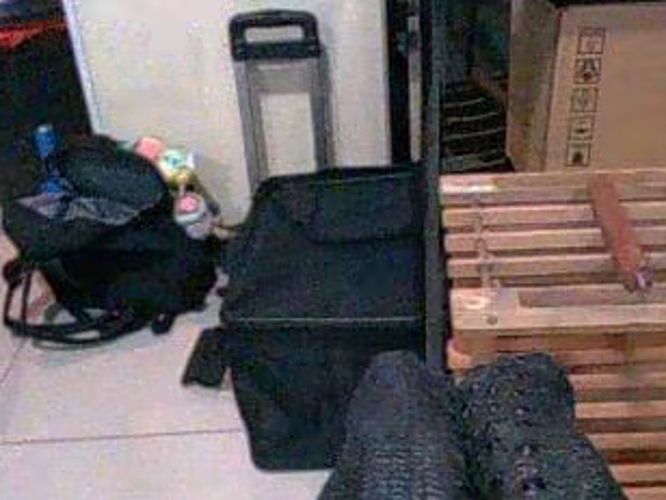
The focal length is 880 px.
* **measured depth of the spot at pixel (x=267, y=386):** 104.6 centimeters
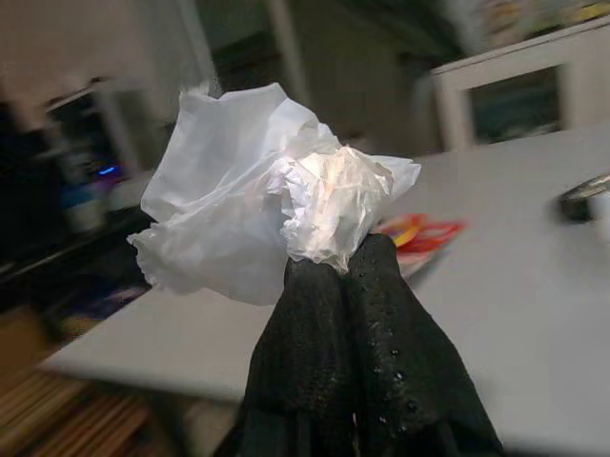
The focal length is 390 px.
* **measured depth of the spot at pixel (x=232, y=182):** 11.5 centimeters
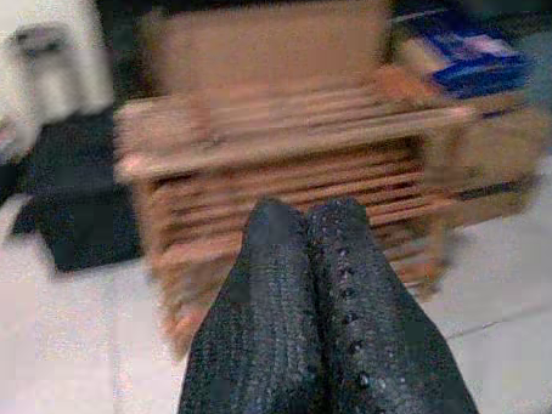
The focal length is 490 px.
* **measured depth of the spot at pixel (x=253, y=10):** 89.2 centimeters
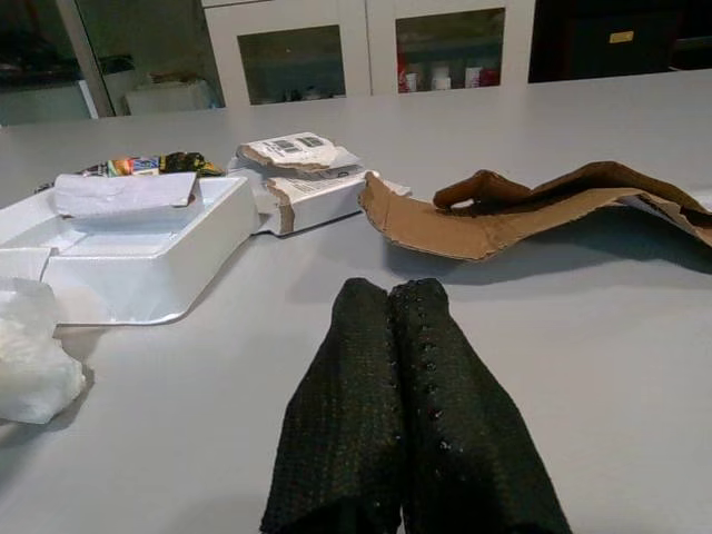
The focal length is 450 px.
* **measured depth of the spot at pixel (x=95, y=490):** 13.6 centimeters
